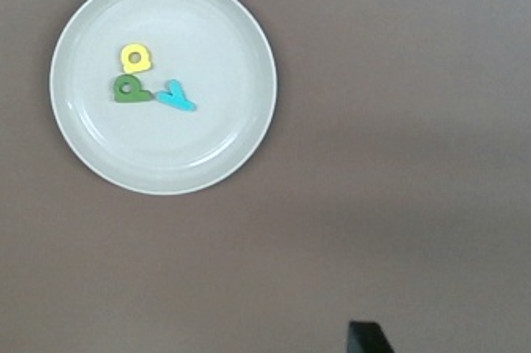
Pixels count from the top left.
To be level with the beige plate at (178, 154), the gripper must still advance 40.9cm.
